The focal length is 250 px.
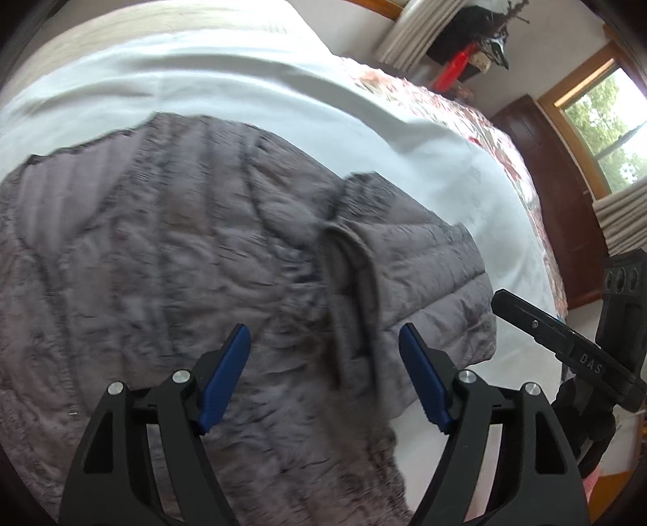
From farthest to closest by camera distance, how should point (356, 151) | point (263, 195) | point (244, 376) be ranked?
point (356, 151), point (263, 195), point (244, 376)

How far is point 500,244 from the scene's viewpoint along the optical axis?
0.298 m

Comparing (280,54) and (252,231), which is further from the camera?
(280,54)

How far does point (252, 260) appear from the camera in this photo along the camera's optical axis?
0.571 ft

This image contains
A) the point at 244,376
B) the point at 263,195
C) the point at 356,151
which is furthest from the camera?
the point at 356,151

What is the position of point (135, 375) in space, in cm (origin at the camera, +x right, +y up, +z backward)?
(-12.2, -7.0, -11.4)

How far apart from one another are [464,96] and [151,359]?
2801 mm

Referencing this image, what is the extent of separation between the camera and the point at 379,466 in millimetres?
150

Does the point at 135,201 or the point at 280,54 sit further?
the point at 280,54

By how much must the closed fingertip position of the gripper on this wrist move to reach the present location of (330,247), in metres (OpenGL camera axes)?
(0.003, 0.046, -0.022)

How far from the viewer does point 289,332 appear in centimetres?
16.8

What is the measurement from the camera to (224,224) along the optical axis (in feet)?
0.568

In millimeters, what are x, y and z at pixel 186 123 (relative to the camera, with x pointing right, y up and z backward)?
(-132, 136, -181)

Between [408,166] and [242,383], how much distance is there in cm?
29.4

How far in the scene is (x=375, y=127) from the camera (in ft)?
0.903

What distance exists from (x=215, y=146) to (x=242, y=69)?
144 millimetres

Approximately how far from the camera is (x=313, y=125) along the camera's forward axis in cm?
24.0

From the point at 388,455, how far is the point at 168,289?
0.692 feet

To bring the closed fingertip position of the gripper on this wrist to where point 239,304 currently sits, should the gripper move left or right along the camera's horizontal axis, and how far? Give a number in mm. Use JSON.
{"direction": "left", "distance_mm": 58}

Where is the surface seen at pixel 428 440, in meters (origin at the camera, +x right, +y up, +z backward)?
(0.095, -0.161, -0.174)

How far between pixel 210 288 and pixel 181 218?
0.192ft

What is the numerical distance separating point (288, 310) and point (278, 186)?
0.337ft

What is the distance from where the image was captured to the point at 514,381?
24.6 cm

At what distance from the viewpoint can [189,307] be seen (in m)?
0.147

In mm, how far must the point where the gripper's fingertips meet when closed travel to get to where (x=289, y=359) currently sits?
49

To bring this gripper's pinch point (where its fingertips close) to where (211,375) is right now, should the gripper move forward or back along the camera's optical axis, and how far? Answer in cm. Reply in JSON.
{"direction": "back", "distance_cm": 5.8}

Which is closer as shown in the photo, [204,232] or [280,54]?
[204,232]
